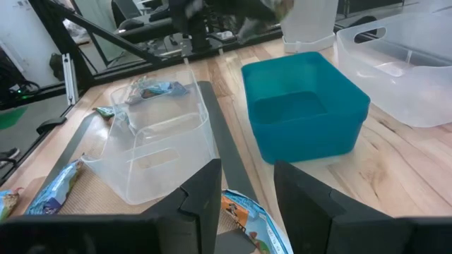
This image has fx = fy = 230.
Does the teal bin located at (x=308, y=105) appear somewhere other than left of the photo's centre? yes
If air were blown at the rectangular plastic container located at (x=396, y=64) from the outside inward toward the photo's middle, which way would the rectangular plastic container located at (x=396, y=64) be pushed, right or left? left
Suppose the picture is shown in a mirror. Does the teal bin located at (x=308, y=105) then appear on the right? no
